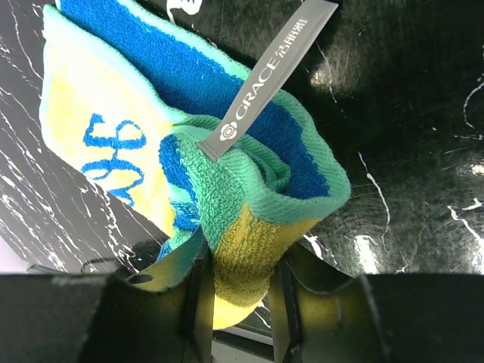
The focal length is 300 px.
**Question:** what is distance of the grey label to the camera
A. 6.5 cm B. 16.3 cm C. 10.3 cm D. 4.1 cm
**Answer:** C

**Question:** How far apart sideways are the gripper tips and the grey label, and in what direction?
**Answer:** Right: 0.9 cm.

